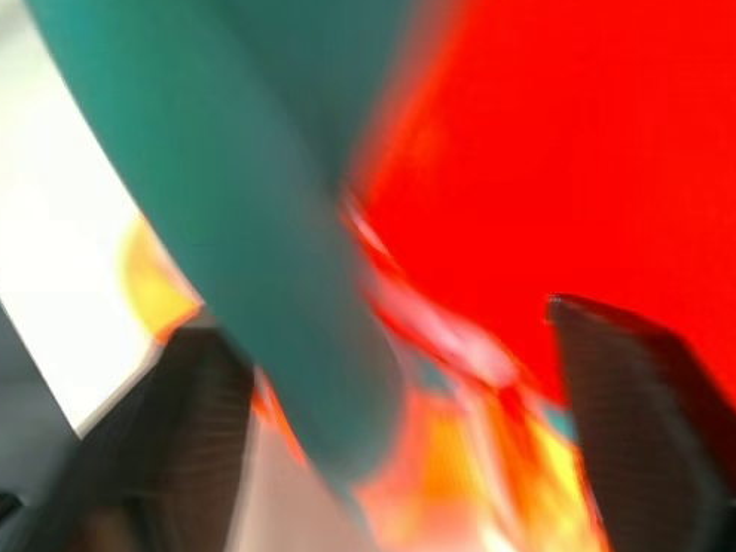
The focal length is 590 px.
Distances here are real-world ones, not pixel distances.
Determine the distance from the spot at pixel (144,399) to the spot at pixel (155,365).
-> 7 millimetres
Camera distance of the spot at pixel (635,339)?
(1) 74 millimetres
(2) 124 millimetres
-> 1
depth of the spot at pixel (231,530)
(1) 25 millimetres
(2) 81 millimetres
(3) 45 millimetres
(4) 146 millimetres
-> 2
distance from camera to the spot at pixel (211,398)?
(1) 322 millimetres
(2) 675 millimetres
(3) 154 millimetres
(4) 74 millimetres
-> 4
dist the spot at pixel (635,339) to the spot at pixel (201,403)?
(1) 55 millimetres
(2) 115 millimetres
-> 1
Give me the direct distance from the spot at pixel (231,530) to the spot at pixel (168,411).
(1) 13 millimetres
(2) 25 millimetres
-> 2
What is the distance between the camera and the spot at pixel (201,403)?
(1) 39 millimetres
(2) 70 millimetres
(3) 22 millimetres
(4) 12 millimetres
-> 2
